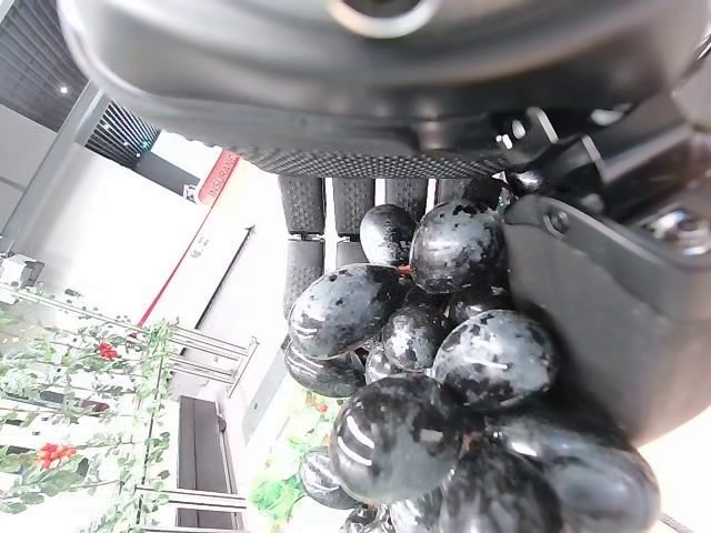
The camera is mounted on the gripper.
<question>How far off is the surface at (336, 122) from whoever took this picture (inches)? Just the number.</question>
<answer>2.3</answer>
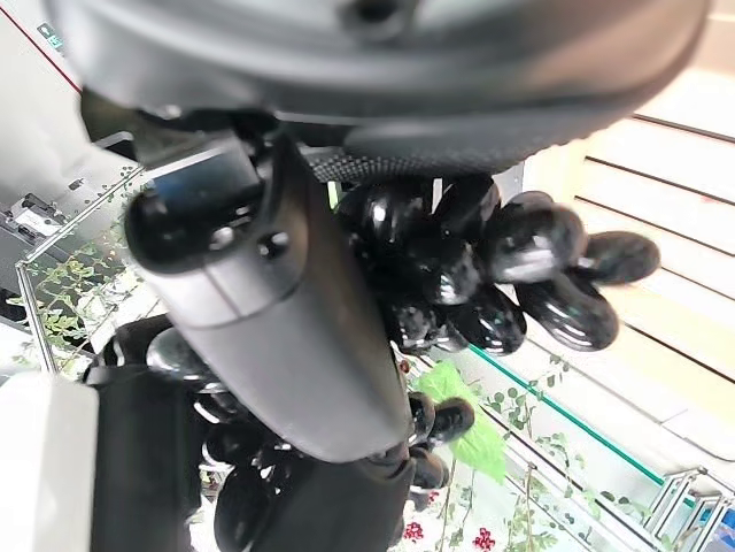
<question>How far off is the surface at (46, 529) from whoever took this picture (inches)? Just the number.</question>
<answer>3.2</answer>
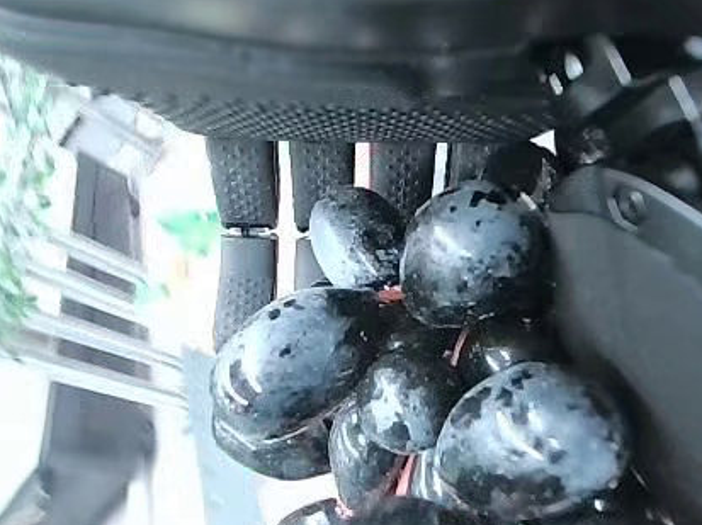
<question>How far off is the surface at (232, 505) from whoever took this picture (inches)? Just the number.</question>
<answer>23.9</answer>
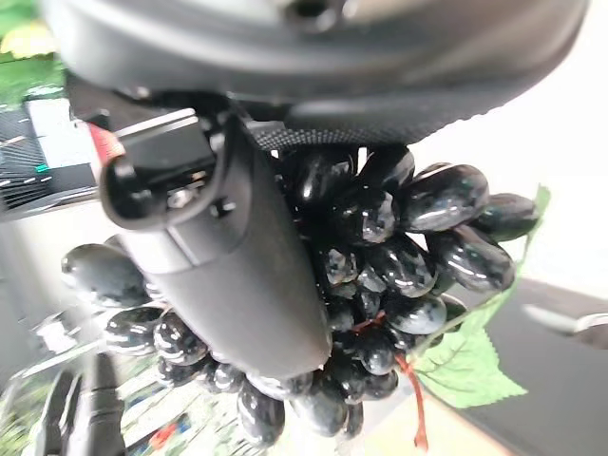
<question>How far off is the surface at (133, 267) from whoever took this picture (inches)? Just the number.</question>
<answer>3.7</answer>
